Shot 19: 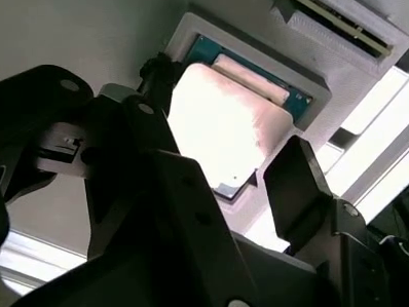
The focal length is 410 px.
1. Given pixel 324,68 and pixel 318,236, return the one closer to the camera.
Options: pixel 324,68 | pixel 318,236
pixel 318,236
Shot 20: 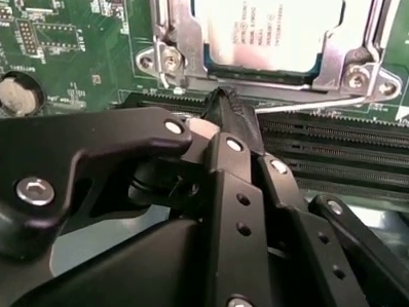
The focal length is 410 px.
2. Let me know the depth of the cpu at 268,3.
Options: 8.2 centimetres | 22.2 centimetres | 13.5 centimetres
13.5 centimetres
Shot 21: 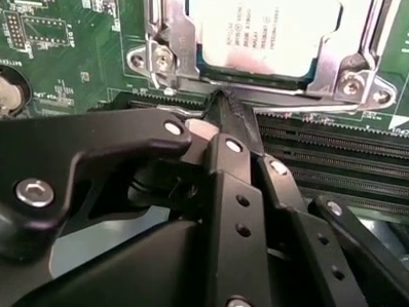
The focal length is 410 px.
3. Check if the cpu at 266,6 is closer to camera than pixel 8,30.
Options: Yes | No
Yes
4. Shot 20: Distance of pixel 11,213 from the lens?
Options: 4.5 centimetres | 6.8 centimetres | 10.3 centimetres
6.8 centimetres
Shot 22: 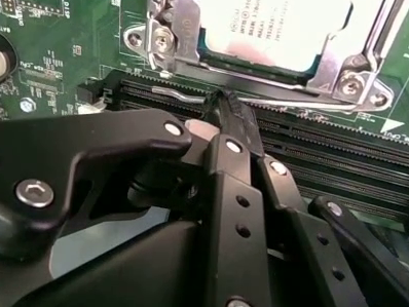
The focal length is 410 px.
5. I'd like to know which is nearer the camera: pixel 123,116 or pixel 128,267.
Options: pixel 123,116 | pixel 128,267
pixel 128,267
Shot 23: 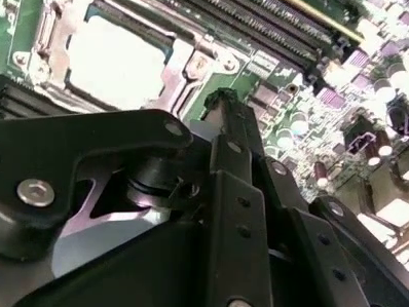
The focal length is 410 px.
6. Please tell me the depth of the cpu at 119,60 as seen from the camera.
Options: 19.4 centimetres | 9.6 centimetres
19.4 centimetres
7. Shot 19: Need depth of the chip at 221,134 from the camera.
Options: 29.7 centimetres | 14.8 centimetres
14.8 centimetres
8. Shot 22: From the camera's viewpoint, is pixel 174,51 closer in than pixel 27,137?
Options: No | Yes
No
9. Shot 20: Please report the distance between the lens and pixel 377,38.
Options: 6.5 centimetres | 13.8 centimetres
13.8 centimetres
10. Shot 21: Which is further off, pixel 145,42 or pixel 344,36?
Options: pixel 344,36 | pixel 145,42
pixel 145,42
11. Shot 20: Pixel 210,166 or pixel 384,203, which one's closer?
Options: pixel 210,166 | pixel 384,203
pixel 210,166
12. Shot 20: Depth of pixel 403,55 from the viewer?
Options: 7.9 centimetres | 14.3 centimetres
14.3 centimetres
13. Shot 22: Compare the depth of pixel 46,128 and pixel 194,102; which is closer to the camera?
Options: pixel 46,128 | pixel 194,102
pixel 46,128
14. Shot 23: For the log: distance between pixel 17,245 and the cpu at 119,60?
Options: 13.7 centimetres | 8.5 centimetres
13.7 centimetres
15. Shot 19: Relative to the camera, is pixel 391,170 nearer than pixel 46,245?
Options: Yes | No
Yes
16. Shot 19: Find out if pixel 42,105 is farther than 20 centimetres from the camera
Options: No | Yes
No
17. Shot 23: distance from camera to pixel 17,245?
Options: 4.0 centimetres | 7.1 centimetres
7.1 centimetres
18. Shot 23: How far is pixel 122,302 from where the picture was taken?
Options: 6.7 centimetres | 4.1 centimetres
6.7 centimetres
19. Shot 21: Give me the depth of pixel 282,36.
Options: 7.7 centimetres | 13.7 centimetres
13.7 centimetres
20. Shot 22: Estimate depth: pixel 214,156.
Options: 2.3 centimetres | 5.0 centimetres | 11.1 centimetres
11.1 centimetres
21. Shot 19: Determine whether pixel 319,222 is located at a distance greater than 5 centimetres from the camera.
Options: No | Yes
Yes
